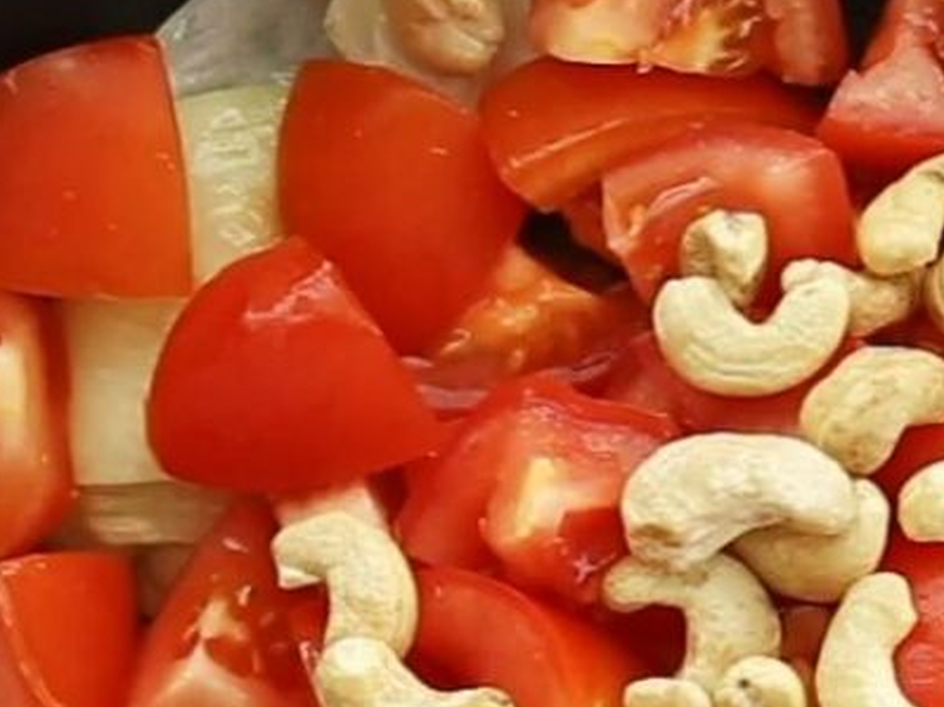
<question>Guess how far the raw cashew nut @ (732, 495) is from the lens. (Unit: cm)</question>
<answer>47.7 cm</answer>
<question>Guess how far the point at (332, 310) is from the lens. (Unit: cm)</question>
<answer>49.2 cm</answer>
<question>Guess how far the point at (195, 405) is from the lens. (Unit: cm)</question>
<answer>49.7 cm</answer>
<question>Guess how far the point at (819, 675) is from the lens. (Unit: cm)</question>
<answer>48.5 cm</answer>
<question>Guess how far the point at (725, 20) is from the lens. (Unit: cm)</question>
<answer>50.8 cm</answer>
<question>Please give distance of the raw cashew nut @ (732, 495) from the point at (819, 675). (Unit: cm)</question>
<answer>2.4 cm</answer>
